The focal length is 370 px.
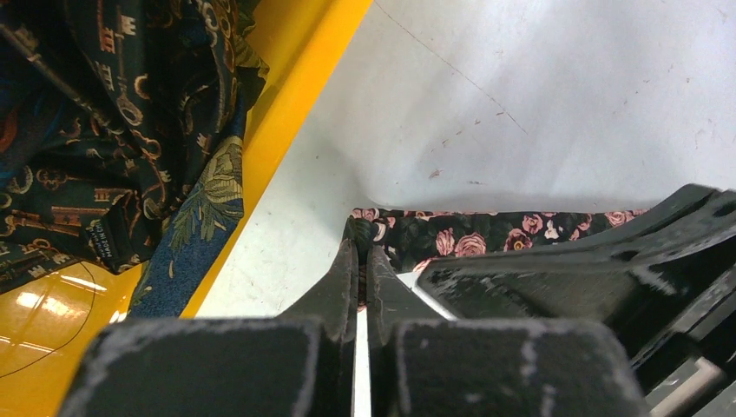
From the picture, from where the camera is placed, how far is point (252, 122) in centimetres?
12.9

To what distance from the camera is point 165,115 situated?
0.115m

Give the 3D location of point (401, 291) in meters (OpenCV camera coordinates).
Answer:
(0.008, 0.021, 0.095)

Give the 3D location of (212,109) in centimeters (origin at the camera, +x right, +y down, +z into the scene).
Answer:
(-4.7, -2.9, 11.0)

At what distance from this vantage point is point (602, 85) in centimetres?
27.6

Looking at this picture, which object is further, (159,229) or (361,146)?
(361,146)

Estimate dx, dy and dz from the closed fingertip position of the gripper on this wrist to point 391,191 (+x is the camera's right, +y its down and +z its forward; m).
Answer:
(0.014, -0.028, 0.065)

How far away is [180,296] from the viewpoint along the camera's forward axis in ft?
0.345

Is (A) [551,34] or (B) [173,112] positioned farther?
(A) [551,34]

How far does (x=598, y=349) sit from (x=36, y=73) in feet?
0.440

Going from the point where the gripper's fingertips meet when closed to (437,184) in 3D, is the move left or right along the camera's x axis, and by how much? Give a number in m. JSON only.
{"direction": "right", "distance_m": 0.043}

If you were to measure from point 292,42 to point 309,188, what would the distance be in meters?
0.071

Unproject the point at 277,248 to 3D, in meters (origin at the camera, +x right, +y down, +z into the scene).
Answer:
(-0.048, 0.020, 0.191)

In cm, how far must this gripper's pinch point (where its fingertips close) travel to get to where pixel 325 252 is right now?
5.8

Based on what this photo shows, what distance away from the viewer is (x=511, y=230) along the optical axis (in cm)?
24.0

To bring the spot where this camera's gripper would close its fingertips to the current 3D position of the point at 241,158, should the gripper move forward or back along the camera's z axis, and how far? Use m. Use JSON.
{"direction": "back", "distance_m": 0.029}

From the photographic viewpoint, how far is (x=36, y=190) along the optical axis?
0.129 metres

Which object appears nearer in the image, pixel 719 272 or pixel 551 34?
pixel 719 272

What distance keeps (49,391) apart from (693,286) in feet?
0.827

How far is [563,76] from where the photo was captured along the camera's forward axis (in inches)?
10.16

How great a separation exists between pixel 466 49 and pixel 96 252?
0.212 meters

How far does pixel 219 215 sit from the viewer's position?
107 mm

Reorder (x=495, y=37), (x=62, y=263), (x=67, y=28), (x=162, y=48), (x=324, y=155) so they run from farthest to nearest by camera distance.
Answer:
1. (x=495, y=37)
2. (x=324, y=155)
3. (x=62, y=263)
4. (x=162, y=48)
5. (x=67, y=28)

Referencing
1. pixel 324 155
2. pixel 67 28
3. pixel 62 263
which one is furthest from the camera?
pixel 324 155

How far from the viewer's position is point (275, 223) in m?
0.189

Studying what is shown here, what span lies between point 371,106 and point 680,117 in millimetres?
296

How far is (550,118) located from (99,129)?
0.258 metres
